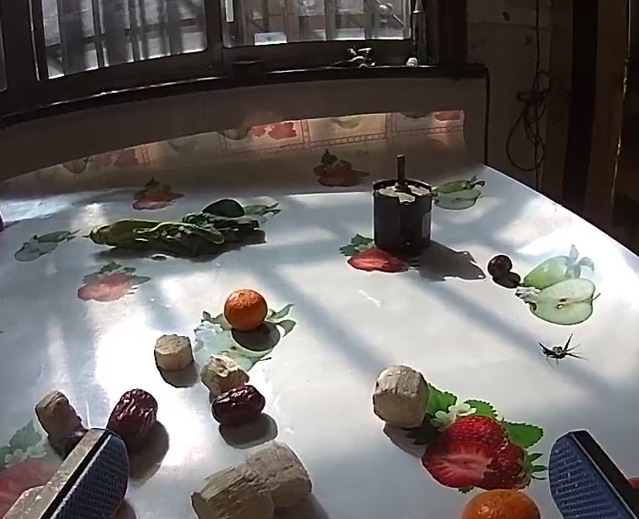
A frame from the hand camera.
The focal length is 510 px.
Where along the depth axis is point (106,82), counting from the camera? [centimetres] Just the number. 135.7
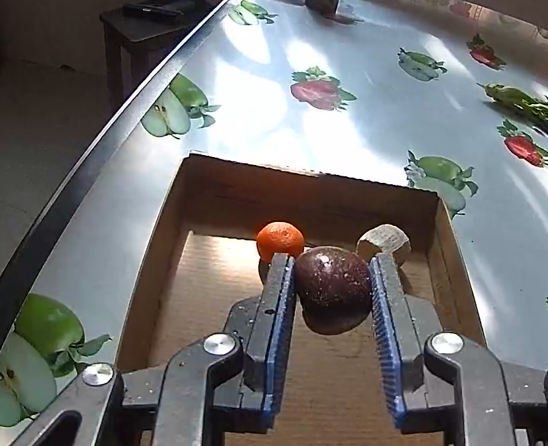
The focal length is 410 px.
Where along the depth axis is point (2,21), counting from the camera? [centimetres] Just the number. 141.9
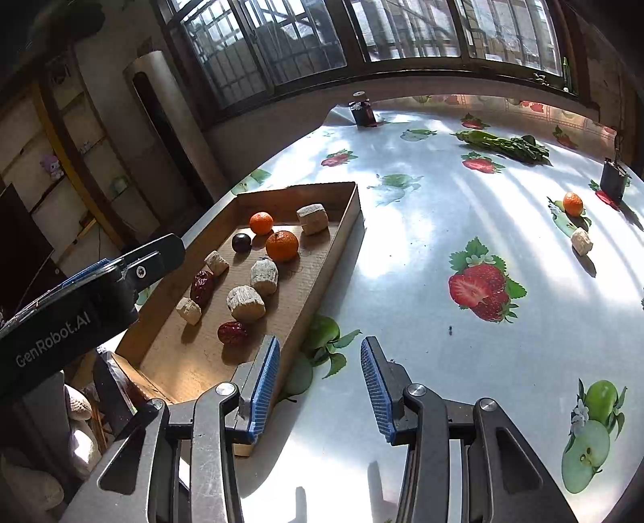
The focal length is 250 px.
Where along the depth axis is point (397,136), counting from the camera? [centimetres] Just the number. 45.2
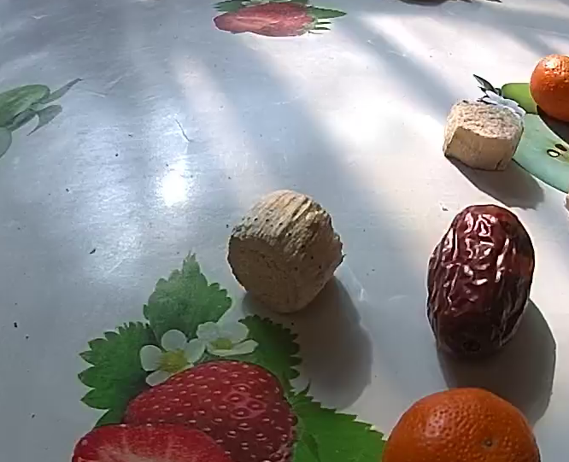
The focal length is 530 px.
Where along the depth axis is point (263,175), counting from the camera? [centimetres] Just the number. 18.1
